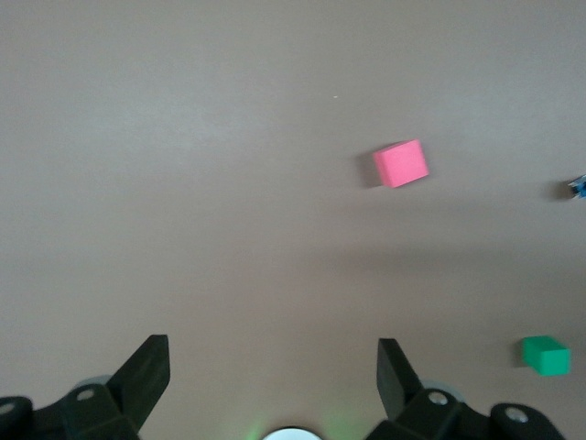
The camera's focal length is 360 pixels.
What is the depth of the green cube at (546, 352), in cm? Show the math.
Physical span: about 7.1 cm
Edge pixels: (546, 335), (546, 375)
Span in the image = 375 - 335 = 40 px
Distance = focal length * physical span / span in the image = 360 * 7.1 / 40 = 63.9 cm
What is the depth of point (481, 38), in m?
0.577
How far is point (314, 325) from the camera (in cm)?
66.7
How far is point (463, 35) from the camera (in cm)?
57.7
